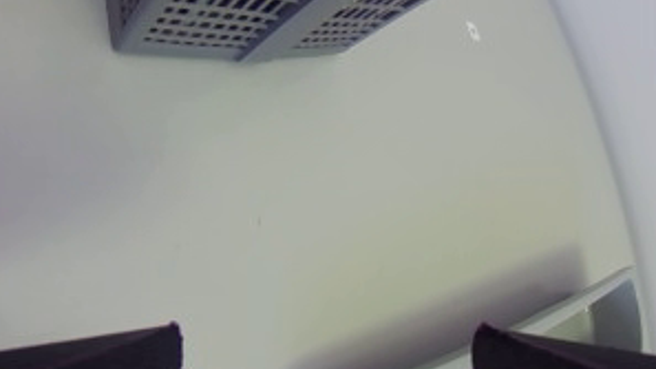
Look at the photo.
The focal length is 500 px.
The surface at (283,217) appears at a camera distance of 24.6 cm.
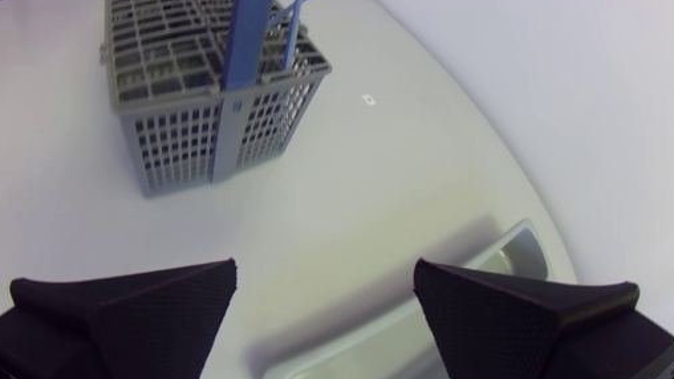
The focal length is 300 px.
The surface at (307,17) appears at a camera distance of 44.3 cm.
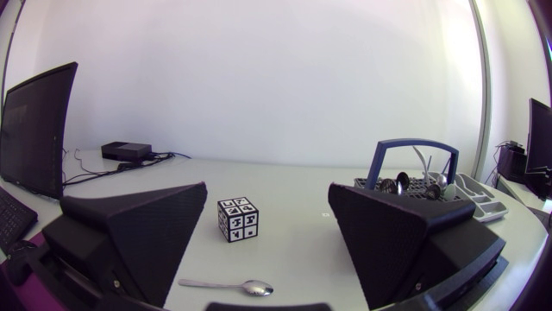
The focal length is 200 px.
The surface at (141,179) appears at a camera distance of 53.5 cm.
